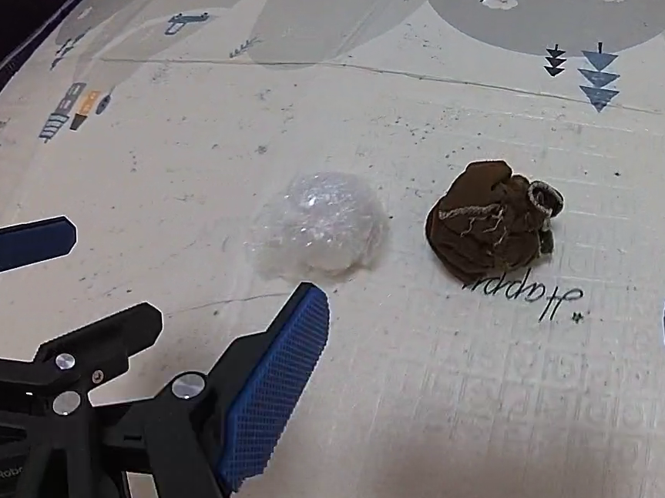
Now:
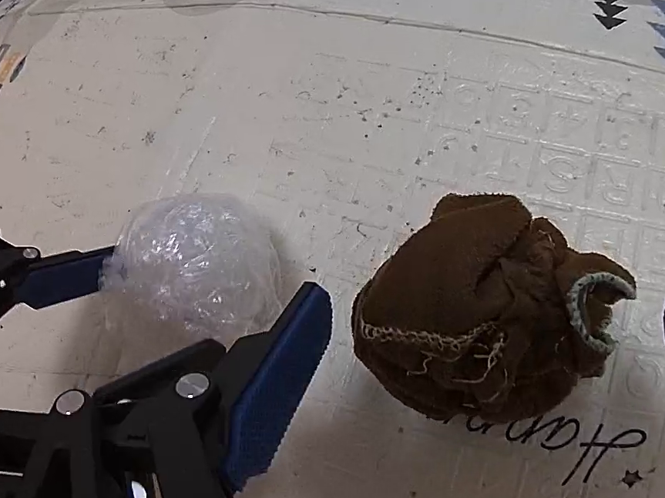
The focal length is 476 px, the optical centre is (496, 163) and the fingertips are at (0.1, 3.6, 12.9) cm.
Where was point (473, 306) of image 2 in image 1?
[490, 197]
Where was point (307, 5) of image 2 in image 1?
[366, 65]
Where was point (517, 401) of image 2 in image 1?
[510, 246]
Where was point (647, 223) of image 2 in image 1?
[575, 183]
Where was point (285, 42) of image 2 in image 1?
[357, 90]
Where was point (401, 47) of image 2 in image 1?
[431, 93]
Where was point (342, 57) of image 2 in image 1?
[396, 99]
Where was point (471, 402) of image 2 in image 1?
[489, 249]
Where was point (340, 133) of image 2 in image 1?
[399, 143]
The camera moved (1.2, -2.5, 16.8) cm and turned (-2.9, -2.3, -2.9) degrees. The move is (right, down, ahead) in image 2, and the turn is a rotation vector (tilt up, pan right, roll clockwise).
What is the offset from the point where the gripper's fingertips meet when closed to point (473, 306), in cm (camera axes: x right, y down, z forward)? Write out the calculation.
In image 1: (490, 197)
Lens distortion: small
Corrected for the turn = (490, 197) rotated by (2.9, 2.3, 2.9) degrees = (508, 173)
Disparity in y = 173 - 306 = -133 px
Pixels from centre = 173 - 163 = 10 px
Depth = (focal length · move down - pixels from centre · move ahead) / disparity = (476 · (-2.5) - 10 · 16.8) / (-133) = (-1190 - 168) / (-133) = -1358 / (-133) = 10.2 cm
Right of the camera = (x - centre x) · depth / focal length = (473 - 496) · 10.2 / 476 = -0.5 cm
Down from the camera = (y - centre y) · depth / focal length = (306 - 163) · 10.2 / 476 = 3.1 cm
Offset = (right, down, depth) - fingertips = (-0.5, 3.1, 10.2) - (0.1, 3.6, 12.9) = (-0.6, -0.5, -2.7) cm
Between the fingers? maybe
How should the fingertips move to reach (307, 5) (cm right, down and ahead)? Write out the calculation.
In image 1: (366, 65)
Lens distortion: too large to triangulate
Depth ≈ 26.2 cm
Right of the camera ≈ -11.5 cm
Down from the camera ≈ -9.7 cm
Offset = (right, down, depth) - fingertips = (-11.5, -9.7, 26.2) - (0.1, 3.6, 12.9) = (-11.6, -13.3, 13.3) cm
Between the fingers? no
